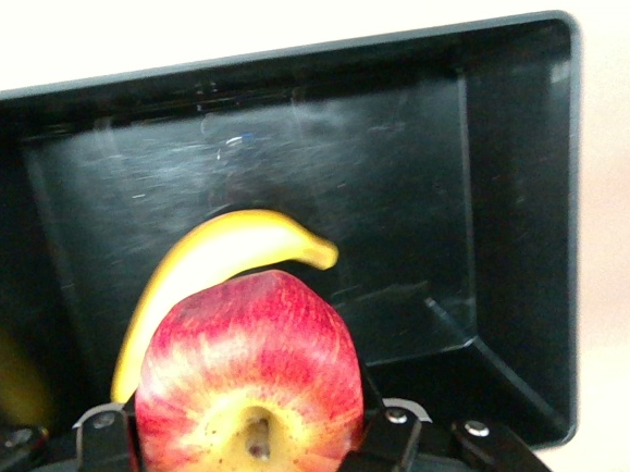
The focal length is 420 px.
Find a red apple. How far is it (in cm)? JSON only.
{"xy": [251, 382], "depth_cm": 10.8}
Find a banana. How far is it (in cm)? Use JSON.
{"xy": [236, 243], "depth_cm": 27.4}
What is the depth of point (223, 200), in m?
0.297
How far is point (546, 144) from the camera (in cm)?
22.7
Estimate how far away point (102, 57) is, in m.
0.271
